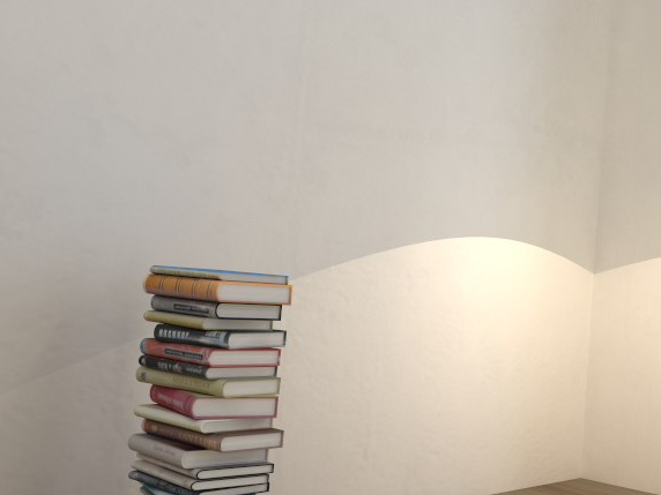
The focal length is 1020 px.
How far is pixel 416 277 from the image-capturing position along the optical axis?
10.4 feet

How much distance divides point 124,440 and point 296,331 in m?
0.57

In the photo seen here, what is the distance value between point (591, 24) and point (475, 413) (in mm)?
1562

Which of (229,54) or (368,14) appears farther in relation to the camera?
(368,14)

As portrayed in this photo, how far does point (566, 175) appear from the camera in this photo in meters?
3.75

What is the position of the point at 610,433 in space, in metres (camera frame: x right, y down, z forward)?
(1.05, 0.70, 3.82)

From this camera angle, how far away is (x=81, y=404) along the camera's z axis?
2.38 meters

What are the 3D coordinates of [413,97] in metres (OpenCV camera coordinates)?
(0.25, -0.46, 3.12)

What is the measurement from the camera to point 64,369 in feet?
7.70

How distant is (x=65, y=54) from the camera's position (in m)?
2.30

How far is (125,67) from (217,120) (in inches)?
11.4

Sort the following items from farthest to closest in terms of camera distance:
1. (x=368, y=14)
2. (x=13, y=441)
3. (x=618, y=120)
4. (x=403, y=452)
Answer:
(x=618, y=120) > (x=403, y=452) > (x=368, y=14) > (x=13, y=441)

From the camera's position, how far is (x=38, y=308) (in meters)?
2.29

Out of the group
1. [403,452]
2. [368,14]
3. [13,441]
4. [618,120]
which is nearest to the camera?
[13,441]

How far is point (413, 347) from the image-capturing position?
3172 mm

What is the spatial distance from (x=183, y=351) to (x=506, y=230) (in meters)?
1.66

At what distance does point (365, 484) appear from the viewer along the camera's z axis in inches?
120

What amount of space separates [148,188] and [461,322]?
128 cm

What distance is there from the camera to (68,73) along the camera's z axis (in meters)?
2.31

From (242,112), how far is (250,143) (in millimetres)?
84

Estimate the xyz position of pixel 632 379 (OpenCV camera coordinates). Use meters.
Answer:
(1.13, 0.49, 3.77)

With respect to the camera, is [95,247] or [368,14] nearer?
[95,247]

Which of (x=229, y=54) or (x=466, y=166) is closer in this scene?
(x=229, y=54)
